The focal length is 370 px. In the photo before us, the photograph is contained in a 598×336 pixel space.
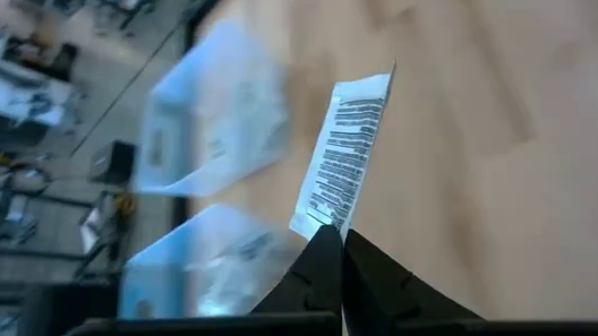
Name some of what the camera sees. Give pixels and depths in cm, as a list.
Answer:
- packet (322,217): 11.7 cm

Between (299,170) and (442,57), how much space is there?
0.161 meters

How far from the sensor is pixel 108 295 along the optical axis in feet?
8.037

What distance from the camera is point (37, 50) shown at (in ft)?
12.878

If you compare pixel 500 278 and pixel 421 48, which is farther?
pixel 421 48

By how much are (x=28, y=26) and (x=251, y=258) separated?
4.708 m

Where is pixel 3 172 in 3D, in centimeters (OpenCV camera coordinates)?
(-240.4, 3.9, 303.3)

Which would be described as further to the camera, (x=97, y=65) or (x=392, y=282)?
(x=97, y=65)

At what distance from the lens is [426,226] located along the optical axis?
24.7 cm

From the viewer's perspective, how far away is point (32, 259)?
309.7cm

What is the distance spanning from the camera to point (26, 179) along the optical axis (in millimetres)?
3154

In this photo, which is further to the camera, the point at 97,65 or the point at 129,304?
the point at 97,65

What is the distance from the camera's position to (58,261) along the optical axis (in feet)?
10.358

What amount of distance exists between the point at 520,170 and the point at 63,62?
488.6 cm

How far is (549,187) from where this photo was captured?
20.0 cm

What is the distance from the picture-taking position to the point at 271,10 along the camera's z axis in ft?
1.569

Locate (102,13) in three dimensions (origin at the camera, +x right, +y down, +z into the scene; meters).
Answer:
(-2.074, -1.637, 3.958)

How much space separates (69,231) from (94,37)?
2.146m
